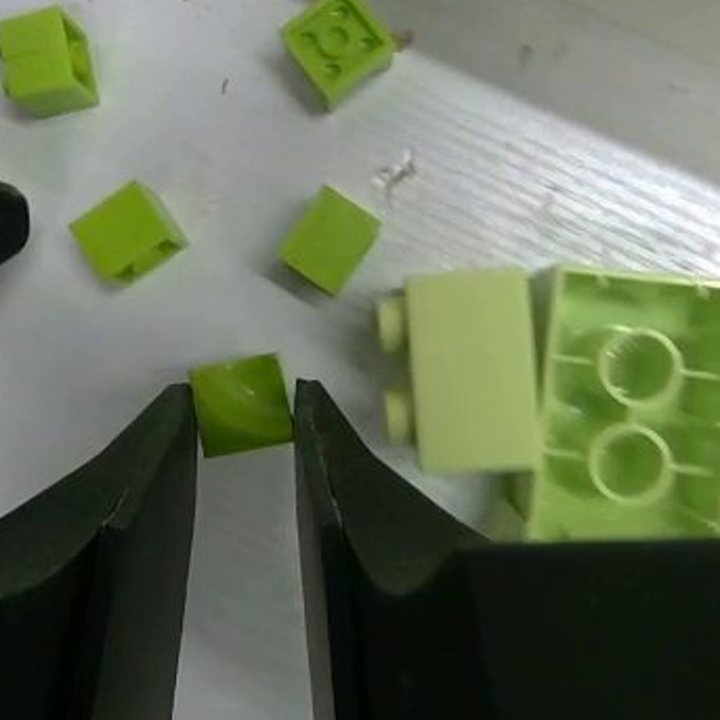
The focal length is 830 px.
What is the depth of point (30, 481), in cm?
16.9
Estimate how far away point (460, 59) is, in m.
0.163
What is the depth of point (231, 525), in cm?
16.4
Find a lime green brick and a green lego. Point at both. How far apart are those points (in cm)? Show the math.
Lime green brick: pixel (328, 244), depth ≈ 14.9 cm
Green lego: pixel (339, 40), depth ≈ 15.6 cm
Gap in the image plane ≈ 3.9 cm
Depth gap = 15.6 - 14.9 = 0.7 cm
Distance = √(gap in the image plane² + depth gap²) = √(3.9² + 0.7²) = 4.0 cm
